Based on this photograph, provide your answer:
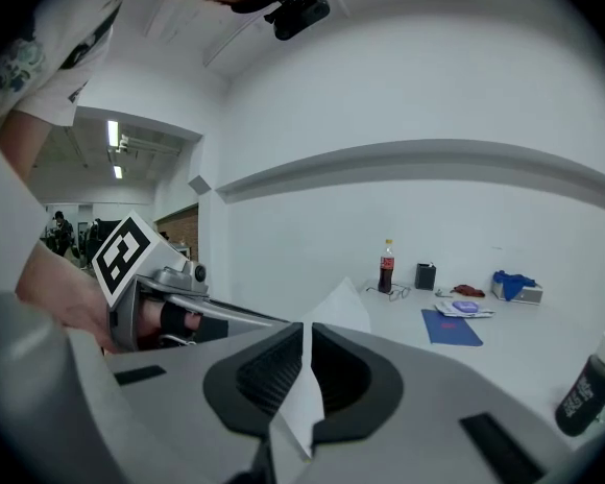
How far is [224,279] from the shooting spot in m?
1.674

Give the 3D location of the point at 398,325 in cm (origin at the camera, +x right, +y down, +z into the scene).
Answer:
(28.0, 24.4, 38.3)

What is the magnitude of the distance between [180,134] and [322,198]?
174.9 centimetres

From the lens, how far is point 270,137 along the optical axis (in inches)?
42.69

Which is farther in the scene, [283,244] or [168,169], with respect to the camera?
[168,169]

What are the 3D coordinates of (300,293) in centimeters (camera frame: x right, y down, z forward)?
(-1.2, 38.4, 114.1)

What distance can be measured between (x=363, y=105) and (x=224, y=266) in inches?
73.82

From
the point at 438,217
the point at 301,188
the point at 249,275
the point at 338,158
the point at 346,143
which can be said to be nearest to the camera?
the point at 438,217

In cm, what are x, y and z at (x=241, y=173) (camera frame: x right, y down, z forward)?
(-52.9, -59.3, 127.1)

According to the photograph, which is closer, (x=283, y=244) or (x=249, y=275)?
(x=283, y=244)

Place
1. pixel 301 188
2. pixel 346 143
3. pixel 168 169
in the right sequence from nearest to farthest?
1. pixel 346 143
2. pixel 301 188
3. pixel 168 169

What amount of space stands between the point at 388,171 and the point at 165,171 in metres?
5.095

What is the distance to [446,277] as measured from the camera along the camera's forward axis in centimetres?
62.7

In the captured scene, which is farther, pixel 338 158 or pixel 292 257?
pixel 292 257

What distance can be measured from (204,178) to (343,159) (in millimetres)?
1385

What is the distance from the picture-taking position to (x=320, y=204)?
1029 mm

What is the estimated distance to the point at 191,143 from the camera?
2.213 metres

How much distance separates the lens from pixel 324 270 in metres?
1.028

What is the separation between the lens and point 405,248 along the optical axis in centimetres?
75.6

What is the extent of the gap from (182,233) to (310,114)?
2.985 metres

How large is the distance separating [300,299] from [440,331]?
36.80 inches

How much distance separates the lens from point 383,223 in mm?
818

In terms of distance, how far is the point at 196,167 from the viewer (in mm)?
1455
